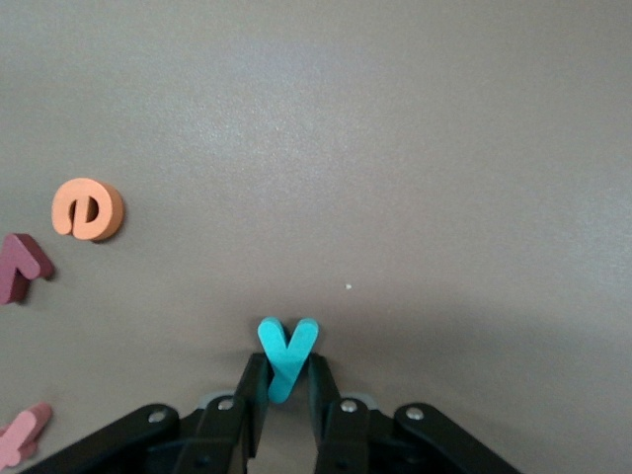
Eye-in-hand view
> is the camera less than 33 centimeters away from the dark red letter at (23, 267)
yes
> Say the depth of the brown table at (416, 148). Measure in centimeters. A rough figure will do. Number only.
15
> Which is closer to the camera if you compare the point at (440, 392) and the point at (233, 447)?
point at (233, 447)
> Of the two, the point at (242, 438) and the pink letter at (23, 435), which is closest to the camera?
point at (242, 438)
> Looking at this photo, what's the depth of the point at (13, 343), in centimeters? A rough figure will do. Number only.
16
